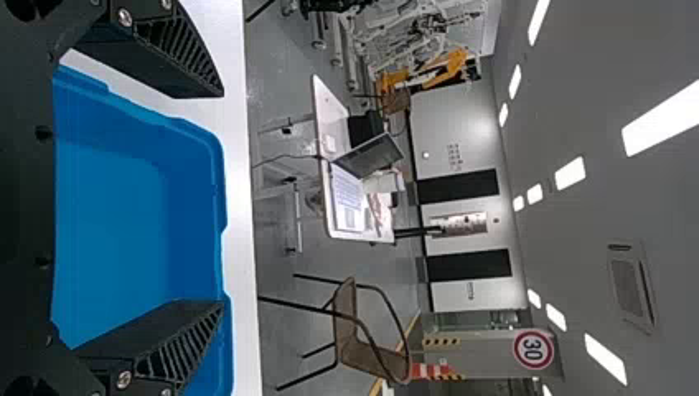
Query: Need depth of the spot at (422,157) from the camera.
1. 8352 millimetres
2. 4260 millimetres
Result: 1
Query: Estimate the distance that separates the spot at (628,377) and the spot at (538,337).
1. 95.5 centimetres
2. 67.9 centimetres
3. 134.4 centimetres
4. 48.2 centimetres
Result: 1
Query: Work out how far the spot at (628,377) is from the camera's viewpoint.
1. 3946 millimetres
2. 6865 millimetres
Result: 1
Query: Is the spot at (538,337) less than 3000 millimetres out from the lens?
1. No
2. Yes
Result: 1
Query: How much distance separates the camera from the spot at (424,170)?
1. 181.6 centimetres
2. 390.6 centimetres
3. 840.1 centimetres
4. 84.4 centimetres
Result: 3
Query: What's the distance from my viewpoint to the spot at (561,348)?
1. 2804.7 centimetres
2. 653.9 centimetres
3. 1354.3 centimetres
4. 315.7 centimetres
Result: 2
